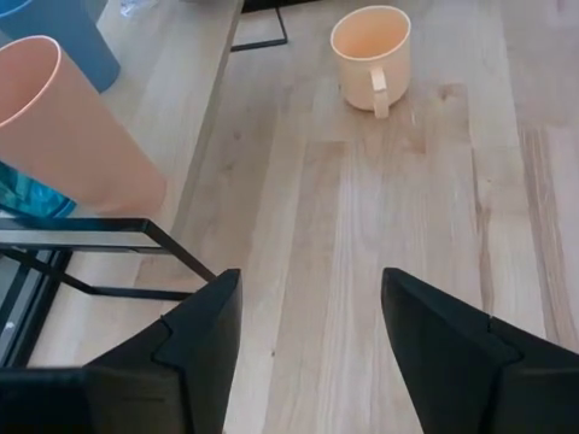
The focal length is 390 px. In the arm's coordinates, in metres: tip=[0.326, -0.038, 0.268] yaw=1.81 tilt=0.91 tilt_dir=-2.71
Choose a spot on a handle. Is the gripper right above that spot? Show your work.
Handle: at (378, 74)
Spot straight below the gripper: (367, 398)
Offset right in the picture ≈ 0.051 m
Offset up in the picture ≈ 0.302 m
Picture right, in the arm's axes = (cos(yaw), sin(yaw)) = (cos(1.81), sin(1.81)) = (-0.237, 0.972)
Picture up, in the arm's axes = (-sin(yaw), cos(yaw)) = (-0.972, -0.237)
Move = offset right × picture right + offset up × picture up = 0.051 × (-0.237, 0.972) + 0.302 × (-0.972, -0.237) = (-0.306, -0.022) m
Target = tip + move = (0.326, -0.038) + (-0.306, -0.022) = (0.020, -0.060) m
Length of the move = √((-0.306)² + (-0.022)²) = 0.307 m
Lined up (within 0.02 m)? 0.307 ≥ 0.02, so no
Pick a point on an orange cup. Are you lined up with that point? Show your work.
Orange cup: at (29, 112)
Spot straight below the gripper: (367, 398)
Offset right in the picture ≈ -0.146 m
Offset up in the picture ≈ 0.113 m
Picture right, in the arm's axes = (cos(yaw), sin(yaw)) = (cos(1.81), sin(1.81)) = (-0.237, 0.972)
Picture up, in the arm's axes = (-sin(yaw), cos(yaw)) = (-0.972, -0.237)
Move = offset right × picture right + offset up × picture up = -0.146 × (-0.237, 0.972) + 0.113 × (-0.972, -0.237) = (-0.075, -0.169) m
Target = tip + move = (0.326, -0.038) + (-0.075, -0.169) = (0.251, -0.207) m
Length of the move = √((-0.075)² + (-0.169)²) = 0.185 m
Lined up (within 0.02 m)? 0.185 ≥ 0.02, so no
